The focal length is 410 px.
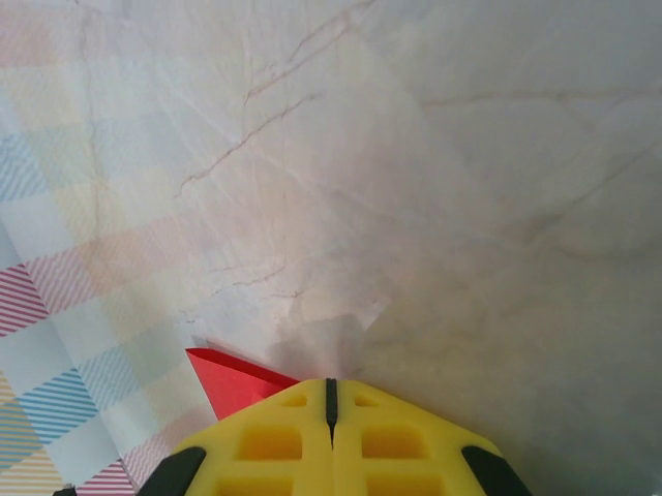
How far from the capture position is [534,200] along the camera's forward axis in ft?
0.165

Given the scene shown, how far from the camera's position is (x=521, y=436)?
66 mm

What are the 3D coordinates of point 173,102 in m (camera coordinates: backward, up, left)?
(-0.103, 0.037, 0.039)

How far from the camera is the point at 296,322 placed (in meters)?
0.101

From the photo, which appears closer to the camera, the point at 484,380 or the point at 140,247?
the point at 484,380

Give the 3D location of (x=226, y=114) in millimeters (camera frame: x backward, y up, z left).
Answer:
(-89, 30, 22)

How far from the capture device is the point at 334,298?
0.087 m

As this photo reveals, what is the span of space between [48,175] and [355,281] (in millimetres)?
232

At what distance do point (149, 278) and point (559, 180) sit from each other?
0.163 meters

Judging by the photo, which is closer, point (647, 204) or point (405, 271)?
point (647, 204)

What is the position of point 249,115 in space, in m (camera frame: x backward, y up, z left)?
(-0.083, 0.028, 0.016)

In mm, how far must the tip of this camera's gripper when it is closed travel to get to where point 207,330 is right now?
70

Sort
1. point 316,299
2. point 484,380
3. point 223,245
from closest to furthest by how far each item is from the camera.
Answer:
point 484,380, point 316,299, point 223,245

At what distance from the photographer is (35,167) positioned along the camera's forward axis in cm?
24.9

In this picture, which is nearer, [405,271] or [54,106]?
[405,271]

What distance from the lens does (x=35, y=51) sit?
162mm

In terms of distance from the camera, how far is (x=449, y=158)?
56 millimetres

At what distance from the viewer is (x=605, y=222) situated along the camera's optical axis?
0.150ft

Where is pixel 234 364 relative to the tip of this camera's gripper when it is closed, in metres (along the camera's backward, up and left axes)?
(-0.041, -0.003, 0.032)

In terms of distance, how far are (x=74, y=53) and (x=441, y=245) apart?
0.462 feet

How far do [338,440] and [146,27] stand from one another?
0.102 metres

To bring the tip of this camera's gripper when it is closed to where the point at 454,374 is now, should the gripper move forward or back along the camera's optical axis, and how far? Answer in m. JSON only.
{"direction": "back", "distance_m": 0.022}

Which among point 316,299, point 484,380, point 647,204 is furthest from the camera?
point 316,299

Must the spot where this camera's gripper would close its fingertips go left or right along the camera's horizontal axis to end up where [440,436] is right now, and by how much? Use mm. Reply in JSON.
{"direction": "right", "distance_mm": 17}

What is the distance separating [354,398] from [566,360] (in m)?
0.039

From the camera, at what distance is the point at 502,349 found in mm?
62

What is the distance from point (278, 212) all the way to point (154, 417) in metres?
0.262
